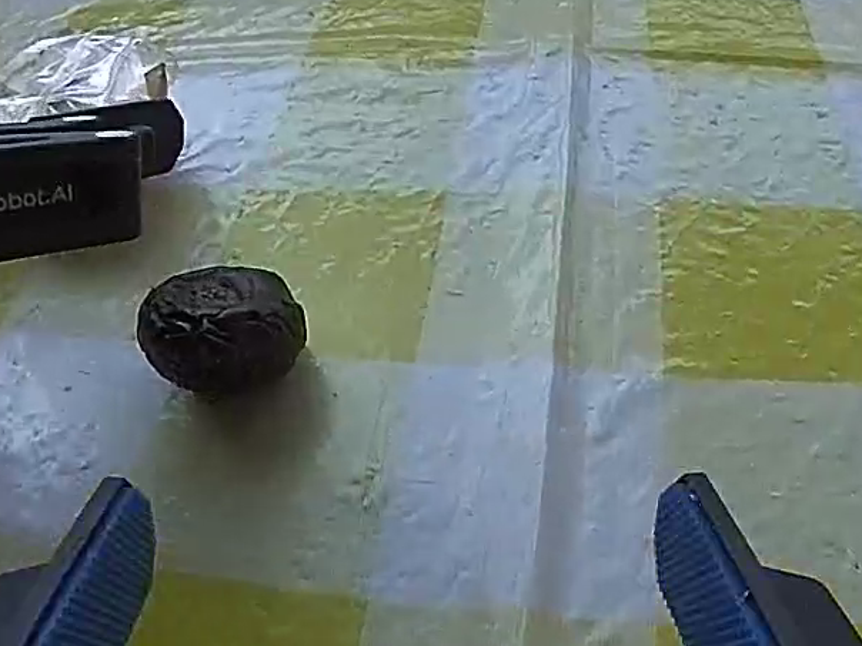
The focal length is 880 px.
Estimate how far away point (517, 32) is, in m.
0.280
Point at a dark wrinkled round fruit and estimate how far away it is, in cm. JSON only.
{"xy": [217, 332], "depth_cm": 17.4}
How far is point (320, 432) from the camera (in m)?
0.187
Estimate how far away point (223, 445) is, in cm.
18.7
